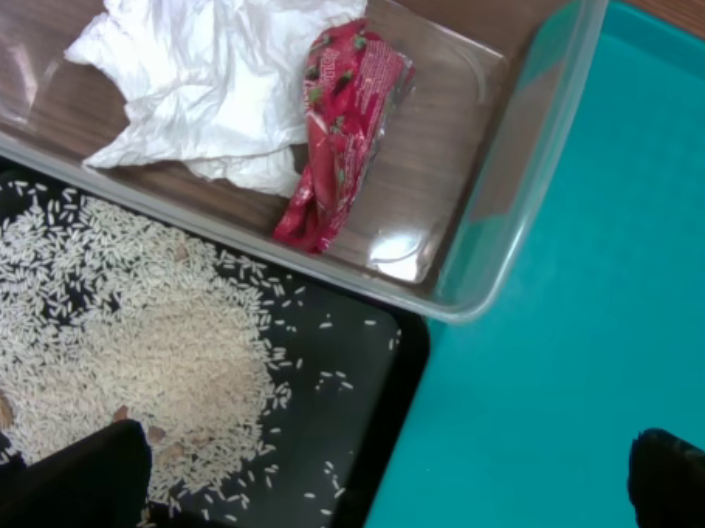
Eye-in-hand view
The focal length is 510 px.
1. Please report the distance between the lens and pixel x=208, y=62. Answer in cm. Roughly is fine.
27 centimeters.
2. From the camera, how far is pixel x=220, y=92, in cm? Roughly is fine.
27 centimeters.
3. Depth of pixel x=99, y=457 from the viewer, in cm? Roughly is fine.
8 centimeters.
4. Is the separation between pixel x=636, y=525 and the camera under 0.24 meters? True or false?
False.
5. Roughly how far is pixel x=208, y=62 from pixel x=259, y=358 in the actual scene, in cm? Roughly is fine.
16 centimeters.
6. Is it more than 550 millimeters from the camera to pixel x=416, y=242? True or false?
False.
